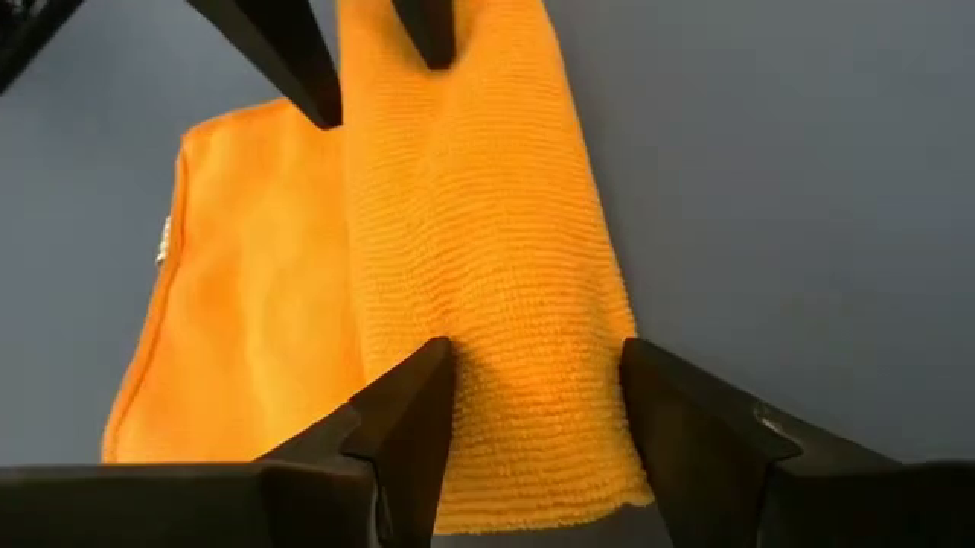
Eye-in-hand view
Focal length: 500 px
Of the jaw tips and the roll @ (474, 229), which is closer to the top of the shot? The roll @ (474, 229).
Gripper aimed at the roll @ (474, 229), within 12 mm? No.
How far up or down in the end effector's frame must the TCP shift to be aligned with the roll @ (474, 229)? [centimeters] 2.7 cm up.
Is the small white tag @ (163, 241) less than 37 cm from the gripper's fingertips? Yes.
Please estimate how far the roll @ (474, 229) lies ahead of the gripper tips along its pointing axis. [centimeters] Roughly 1.6 cm.
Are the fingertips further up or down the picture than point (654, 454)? Up.
